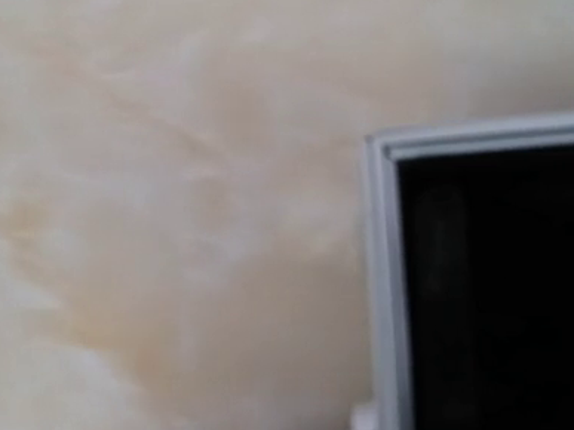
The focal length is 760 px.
Depth to the spot at (134,283), please. Roughly is fine.
Answer: 141 mm
Depth to the spot at (245,27), please. Roughly is fine.
Answer: 154 mm
Depth to the spot at (9,68), please. Roughly is fine.
Answer: 159 mm
Depth to the spot at (285,45), please. Roughly is fine.
Answer: 152 mm
Depth to the spot at (249,215), please. Roughly is fine.
Answer: 142 mm
Depth to the spot at (94,396), please. Roughly is fine.
Answer: 136 mm
How far is the spot at (249,215) to the spot at (233,323)? Roughly is fine.
Answer: 21 mm
